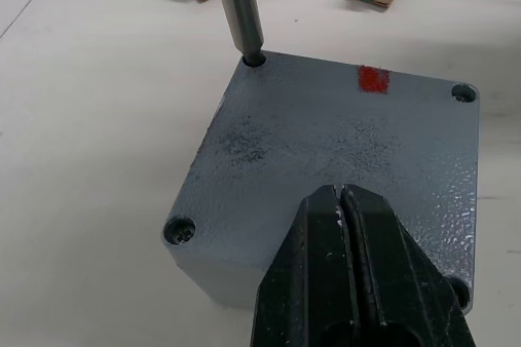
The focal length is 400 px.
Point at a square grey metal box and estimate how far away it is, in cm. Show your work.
Position in the image: (296, 126)
Edges: (187, 176), (476, 188)
Span in the image = √((476 − 187)² + (188 − 176)²) = 289 px
Real span ≈ 7.3 cm
Depth = focal length × real span ÷ span in the image = 400 × 7.3 ÷ 289 = 10.1 cm
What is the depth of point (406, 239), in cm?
7.6
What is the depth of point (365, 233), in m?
0.076
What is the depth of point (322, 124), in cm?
11.1
